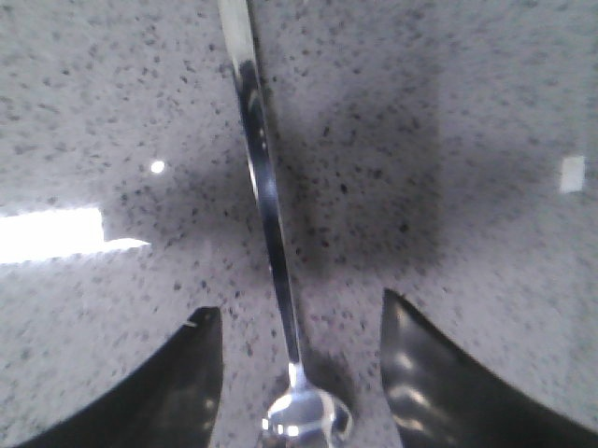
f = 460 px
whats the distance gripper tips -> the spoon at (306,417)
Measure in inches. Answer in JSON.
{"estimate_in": 3.1}

